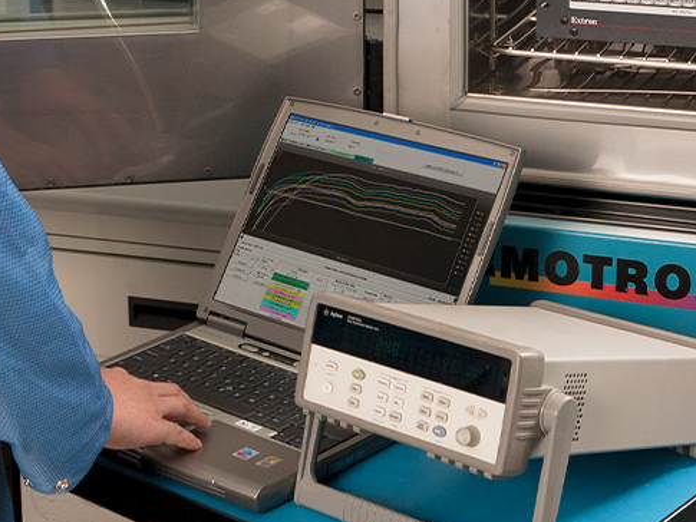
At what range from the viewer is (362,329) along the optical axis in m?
1.15

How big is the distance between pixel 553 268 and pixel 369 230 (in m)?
0.24

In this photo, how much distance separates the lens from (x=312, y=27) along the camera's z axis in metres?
1.73

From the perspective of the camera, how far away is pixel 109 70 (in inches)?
66.5

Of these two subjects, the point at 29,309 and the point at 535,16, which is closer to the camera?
the point at 29,309

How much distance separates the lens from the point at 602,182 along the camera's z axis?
1.57 m

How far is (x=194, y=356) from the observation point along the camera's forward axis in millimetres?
1519

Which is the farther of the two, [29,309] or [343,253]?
[343,253]

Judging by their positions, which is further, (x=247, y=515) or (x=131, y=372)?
(x=131, y=372)

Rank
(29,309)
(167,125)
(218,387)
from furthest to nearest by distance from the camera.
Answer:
(167,125) > (218,387) > (29,309)

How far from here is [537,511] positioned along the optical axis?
1.04m

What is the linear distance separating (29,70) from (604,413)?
915mm

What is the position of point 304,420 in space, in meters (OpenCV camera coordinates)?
(-0.05, 0.17, 1.35)

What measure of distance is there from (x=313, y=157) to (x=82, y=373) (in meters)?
0.55

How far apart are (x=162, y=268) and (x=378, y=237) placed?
0.57 metres

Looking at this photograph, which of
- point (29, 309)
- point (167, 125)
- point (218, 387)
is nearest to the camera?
point (29, 309)

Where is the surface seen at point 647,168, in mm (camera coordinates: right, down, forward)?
(369, -114, 1538)

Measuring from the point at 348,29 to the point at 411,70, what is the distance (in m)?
0.13

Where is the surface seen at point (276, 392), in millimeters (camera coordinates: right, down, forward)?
(-82, 150, 1428)

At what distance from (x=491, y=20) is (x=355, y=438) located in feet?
2.21

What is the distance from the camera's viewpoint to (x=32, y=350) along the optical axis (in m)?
1.08

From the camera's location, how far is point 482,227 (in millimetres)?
1472

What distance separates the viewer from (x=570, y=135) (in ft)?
5.15
